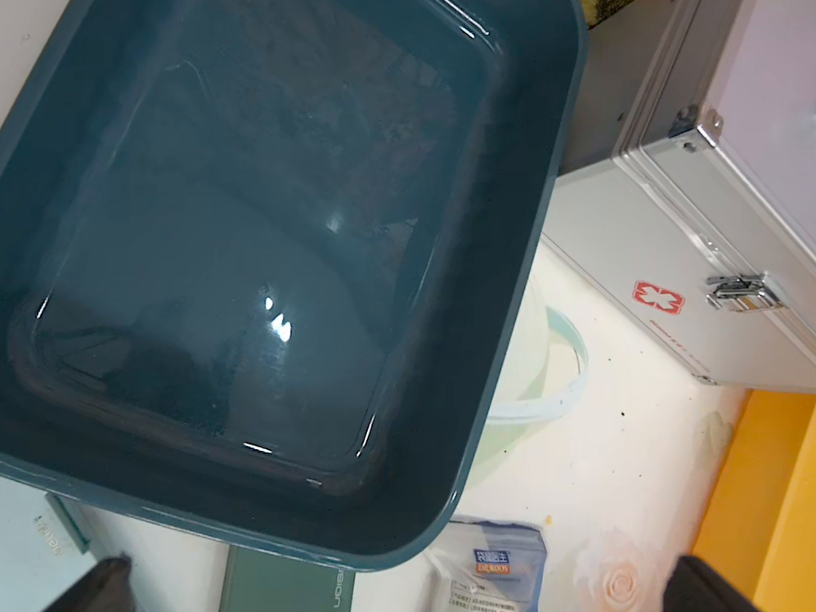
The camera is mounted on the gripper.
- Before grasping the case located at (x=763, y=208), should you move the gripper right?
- Yes.
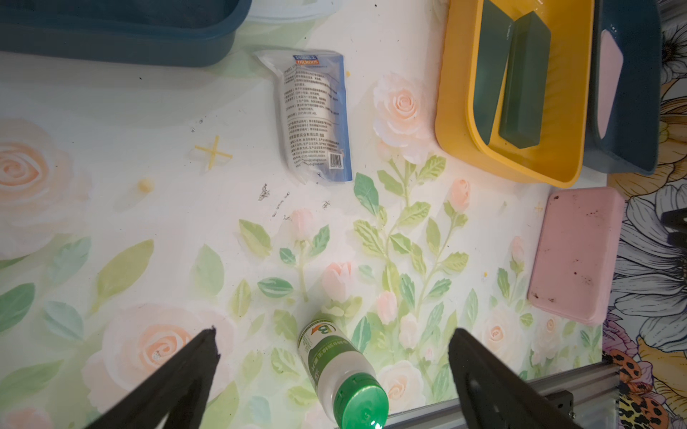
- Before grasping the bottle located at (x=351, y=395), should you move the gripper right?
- Yes.
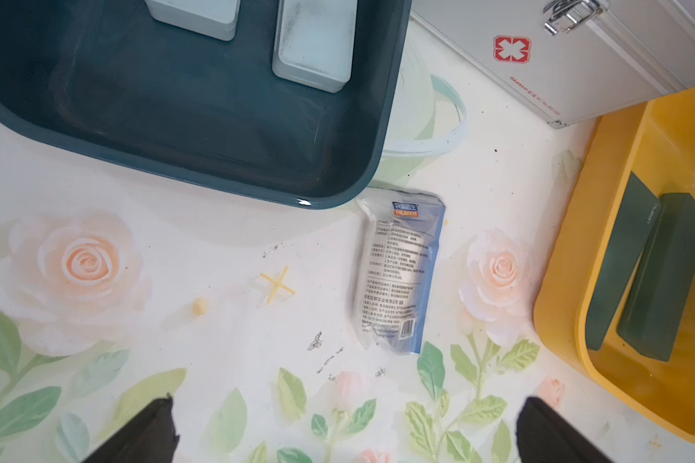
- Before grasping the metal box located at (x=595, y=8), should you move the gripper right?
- Yes.
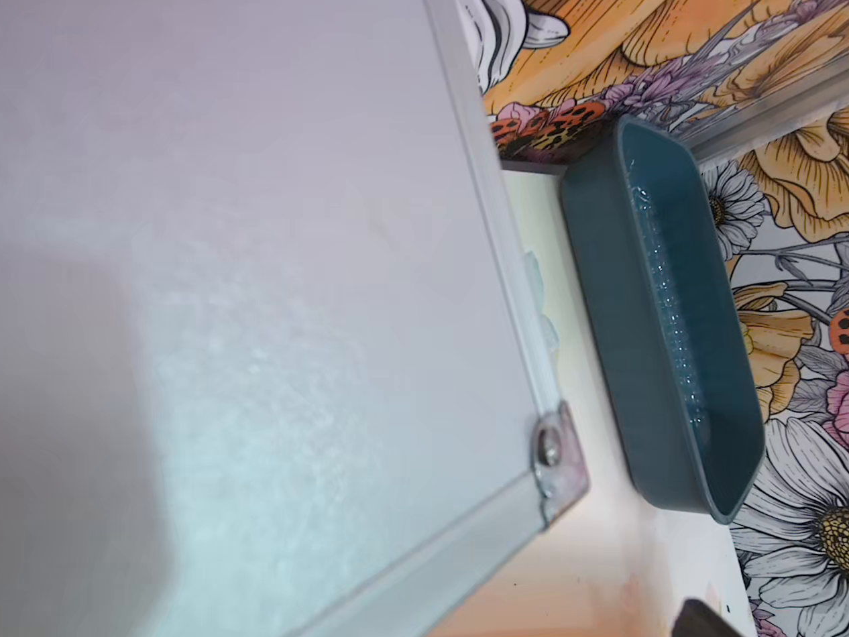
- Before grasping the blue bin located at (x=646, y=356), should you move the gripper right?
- Yes.
